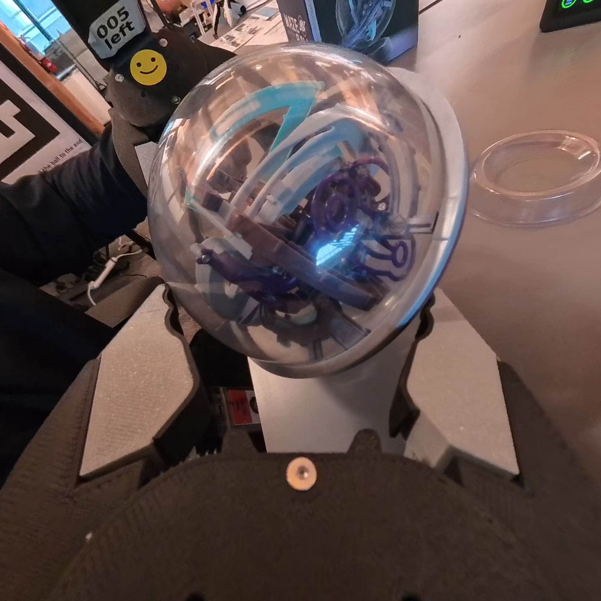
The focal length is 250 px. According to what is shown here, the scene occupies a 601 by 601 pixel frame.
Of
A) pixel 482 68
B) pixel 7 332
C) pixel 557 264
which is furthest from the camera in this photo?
pixel 482 68

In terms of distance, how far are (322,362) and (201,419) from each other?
5.0 centimetres

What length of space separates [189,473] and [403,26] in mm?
622

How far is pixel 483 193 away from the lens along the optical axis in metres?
0.238

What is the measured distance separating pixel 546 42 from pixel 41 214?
65.9cm

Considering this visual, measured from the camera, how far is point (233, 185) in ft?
0.310

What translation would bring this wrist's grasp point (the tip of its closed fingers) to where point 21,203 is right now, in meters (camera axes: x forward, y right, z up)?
(0.146, -0.330, 0.100)

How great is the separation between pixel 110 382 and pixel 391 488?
0.077 meters

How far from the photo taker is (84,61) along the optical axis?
4610mm

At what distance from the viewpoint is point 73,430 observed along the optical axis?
0.060m

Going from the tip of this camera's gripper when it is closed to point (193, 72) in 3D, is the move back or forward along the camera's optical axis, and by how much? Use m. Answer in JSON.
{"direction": "forward", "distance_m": 0.028}

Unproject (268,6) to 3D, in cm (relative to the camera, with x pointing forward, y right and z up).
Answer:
(96.7, -12.2, 112.6)

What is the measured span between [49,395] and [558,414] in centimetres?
39.8

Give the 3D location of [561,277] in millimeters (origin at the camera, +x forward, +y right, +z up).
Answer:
(187, 193, 17)

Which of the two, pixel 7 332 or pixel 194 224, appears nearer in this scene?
pixel 194 224

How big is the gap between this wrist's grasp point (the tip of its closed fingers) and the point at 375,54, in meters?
0.493

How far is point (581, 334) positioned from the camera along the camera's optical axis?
6.56 inches

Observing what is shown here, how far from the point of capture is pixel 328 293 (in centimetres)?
9.3

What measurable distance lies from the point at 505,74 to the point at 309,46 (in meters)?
0.373

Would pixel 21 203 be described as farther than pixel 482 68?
No

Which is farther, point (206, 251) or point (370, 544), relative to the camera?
point (206, 251)

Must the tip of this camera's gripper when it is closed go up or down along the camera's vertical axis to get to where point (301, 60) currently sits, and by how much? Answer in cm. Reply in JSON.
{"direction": "up", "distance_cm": 8.1}

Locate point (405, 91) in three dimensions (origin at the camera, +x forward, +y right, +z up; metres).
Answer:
(0.095, 0.039, 0.079)

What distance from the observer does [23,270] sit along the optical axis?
312 mm

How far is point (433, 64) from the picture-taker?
0.384m

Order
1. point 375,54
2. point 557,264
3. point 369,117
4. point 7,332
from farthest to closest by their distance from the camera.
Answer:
point 375,54, point 7,332, point 557,264, point 369,117

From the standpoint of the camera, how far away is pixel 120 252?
2.097 metres
